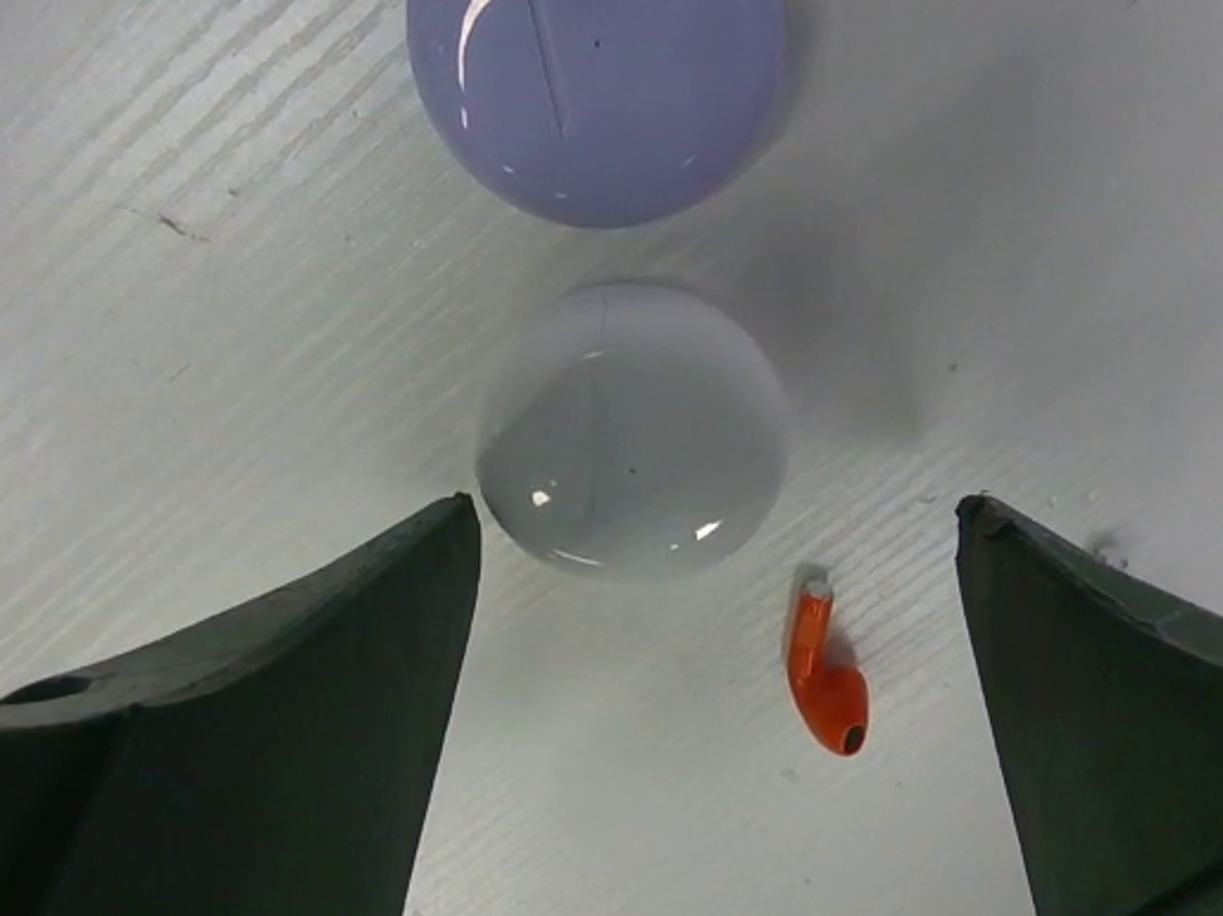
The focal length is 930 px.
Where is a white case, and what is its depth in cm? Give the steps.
Pixel: (634, 431)
Edge pixels: (482, 409), (788, 452)
Size in the image = √((788 − 482)² + (452 − 409)²) = 309 px
True size ≈ 5.0 cm
Distance from the camera = focal length × true size ÷ size in the image = 930 × 5.0 ÷ 309 = 15.0 cm
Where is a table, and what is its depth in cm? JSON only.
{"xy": [1109, 193], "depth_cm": 14.8}
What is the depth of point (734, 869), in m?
0.197
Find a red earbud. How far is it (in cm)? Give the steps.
Pixel: (824, 674)
Edge pixels: (797, 604), (853, 755)
Size in the image = √((853 − 797)² + (755 − 604)²) = 161 px
True size ≈ 3.0 cm
Distance from the camera = focal length × true size ÷ size in the image = 930 × 3.0 ÷ 161 = 17.3 cm
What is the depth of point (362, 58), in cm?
13.0
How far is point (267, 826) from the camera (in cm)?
8.1
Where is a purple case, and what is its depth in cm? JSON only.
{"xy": [598, 27], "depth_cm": 11.3}
